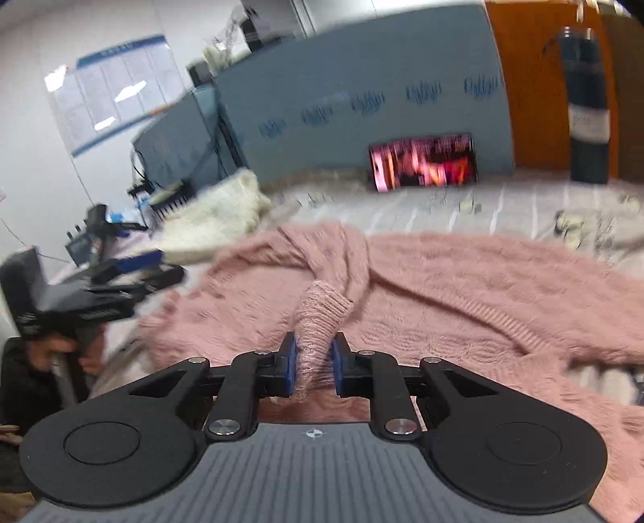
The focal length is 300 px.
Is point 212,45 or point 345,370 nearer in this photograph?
point 345,370

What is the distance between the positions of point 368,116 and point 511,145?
22.9cm

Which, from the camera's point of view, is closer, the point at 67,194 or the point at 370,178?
the point at 370,178

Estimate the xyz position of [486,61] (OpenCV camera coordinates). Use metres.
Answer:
(0.242, -0.292, 0.293)

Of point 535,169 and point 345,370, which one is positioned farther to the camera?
point 535,169

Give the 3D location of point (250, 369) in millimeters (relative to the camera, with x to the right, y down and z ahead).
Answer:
(-18, 29, 83)

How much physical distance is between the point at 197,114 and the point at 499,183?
0.585m

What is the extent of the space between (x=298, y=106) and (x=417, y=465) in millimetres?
511

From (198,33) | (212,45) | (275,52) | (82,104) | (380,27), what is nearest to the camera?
(380,27)

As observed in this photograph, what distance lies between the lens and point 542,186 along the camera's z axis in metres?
0.303

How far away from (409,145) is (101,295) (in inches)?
16.96

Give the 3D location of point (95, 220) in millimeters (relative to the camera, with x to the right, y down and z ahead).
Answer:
(-590, -132, 647)

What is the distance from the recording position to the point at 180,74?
6.781 feet

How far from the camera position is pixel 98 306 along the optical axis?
0.680ft

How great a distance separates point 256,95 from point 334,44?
0.557ft

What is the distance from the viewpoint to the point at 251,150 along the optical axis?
53.4cm

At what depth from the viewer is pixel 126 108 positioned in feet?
5.811

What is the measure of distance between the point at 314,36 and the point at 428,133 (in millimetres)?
232

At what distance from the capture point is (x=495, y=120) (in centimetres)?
34.1

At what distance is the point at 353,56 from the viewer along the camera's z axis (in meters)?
0.364

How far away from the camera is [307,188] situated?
46.9 centimetres

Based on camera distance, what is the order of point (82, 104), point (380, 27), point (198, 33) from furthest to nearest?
point (198, 33)
point (82, 104)
point (380, 27)

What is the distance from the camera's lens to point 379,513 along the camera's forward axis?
3.5cm
